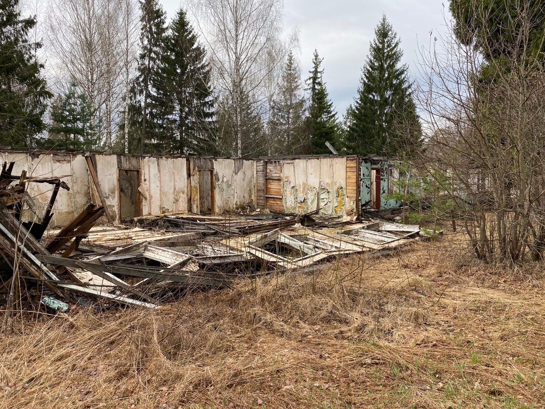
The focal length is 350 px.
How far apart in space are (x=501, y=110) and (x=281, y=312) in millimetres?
5216

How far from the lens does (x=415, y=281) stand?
234 inches

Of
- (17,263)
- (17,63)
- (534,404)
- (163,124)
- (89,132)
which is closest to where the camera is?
(534,404)

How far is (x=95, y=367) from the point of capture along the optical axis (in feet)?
10.5

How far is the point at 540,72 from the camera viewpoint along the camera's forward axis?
568cm

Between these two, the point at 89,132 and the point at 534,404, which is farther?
the point at 89,132

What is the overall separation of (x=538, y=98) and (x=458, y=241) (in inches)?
134

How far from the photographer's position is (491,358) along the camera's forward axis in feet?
11.0

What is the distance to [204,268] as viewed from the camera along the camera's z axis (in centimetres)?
605

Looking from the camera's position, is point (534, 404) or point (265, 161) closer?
point (534, 404)

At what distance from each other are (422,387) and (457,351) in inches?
35.9

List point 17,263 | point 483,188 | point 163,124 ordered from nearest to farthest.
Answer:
point 17,263 → point 483,188 → point 163,124

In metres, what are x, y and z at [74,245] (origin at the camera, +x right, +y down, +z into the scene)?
(-3.17, 0.66, 5.55)

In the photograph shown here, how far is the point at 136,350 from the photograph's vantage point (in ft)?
11.1

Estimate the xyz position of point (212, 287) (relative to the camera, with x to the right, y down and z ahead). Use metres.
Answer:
(-0.90, 1.25, 5.21)

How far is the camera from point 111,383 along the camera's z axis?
9.78ft

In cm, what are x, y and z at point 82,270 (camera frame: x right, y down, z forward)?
(-301, 104, 550)

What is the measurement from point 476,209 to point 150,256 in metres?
6.24

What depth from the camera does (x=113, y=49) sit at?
1933 cm

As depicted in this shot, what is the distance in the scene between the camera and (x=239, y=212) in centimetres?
1511

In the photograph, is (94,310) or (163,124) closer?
(94,310)

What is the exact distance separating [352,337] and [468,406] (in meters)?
1.42

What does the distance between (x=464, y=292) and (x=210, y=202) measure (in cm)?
1105
